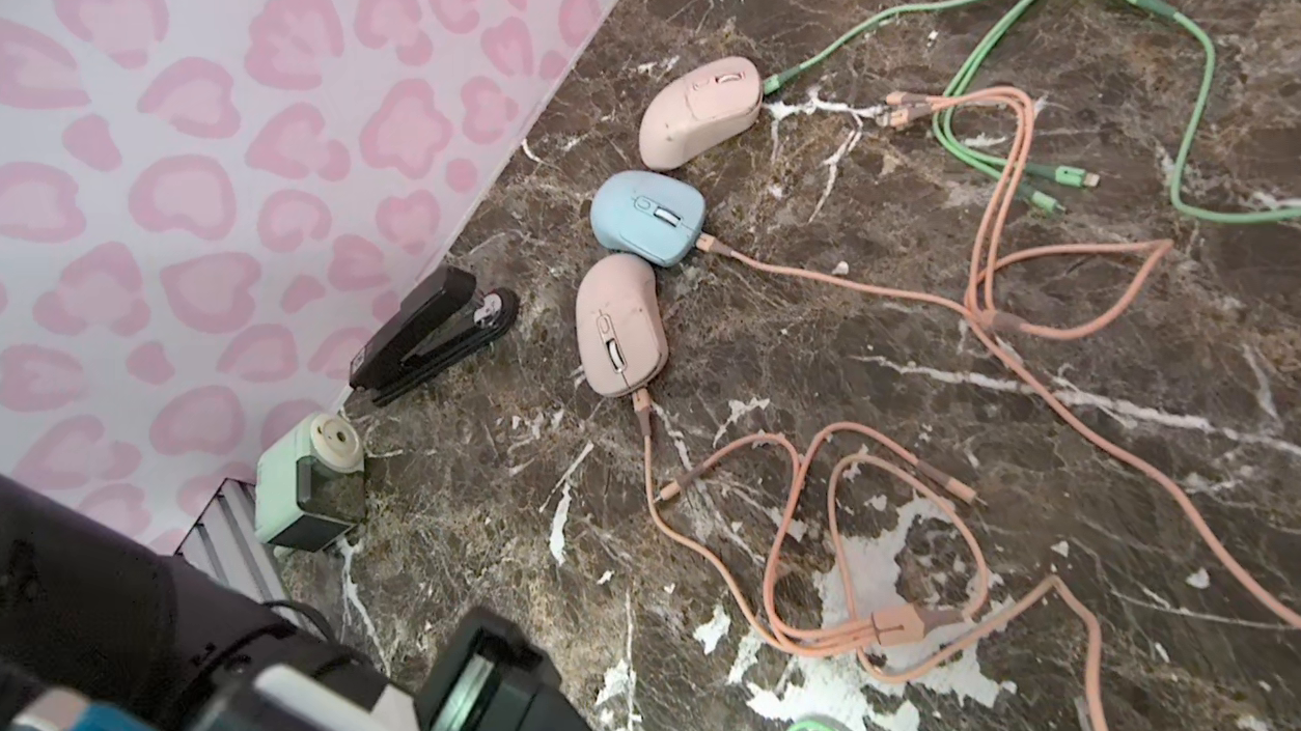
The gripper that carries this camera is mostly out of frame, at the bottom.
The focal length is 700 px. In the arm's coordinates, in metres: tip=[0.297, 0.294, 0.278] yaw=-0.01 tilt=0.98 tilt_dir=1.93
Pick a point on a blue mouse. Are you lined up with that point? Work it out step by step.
Blue mouse: at (646, 215)
Going straight down, the gripper lands at: (993, 661)
Error right in the picture ≈ -0.193 m
Error up in the picture ≈ 0.265 m
Picture right, in the arm's axes = (cos(yaw), sin(yaw)) = (cos(-0.01), sin(-0.01)) = (1.000, -0.010)
Picture up, in the arm's axes = (-sin(yaw), cos(yaw)) = (0.010, 1.000)
Move = error right × picture right + error up × picture up = -0.193 × (1.000, -0.010) + 0.265 × (0.010, 1.000) = (-0.190, 0.267) m
Target = tip + move = (0.297, 0.294) + (-0.190, 0.267) = (0.107, 0.561) m
Length of the move = √((-0.190)² + 0.267²) = 0.328 m
Lined up (within 0.02 m)? 0.328 ≥ 0.02, so no
